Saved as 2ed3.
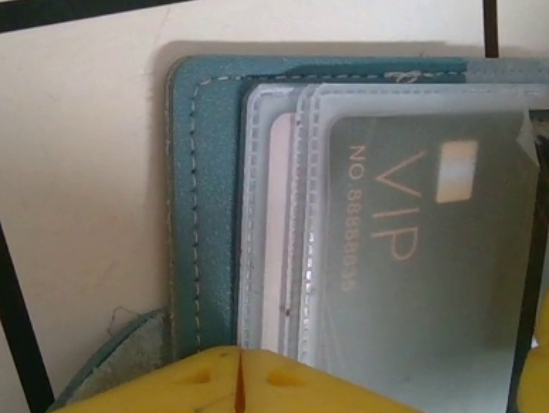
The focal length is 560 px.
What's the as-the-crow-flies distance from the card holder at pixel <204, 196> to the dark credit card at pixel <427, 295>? ~48 mm.
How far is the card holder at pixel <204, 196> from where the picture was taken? ~87 mm.
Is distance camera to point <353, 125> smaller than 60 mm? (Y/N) N.
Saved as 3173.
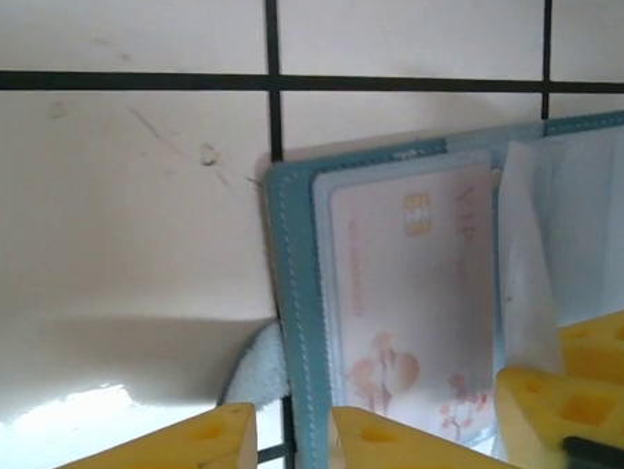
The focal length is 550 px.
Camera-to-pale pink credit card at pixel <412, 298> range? ~162 mm.
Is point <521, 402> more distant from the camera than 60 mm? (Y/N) Y.
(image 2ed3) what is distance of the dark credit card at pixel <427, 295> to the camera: ~108 mm.
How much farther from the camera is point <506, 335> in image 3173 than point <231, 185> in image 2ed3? 81 mm.
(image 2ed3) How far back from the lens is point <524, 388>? ~106 mm.
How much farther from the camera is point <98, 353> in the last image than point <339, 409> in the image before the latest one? 52 mm.
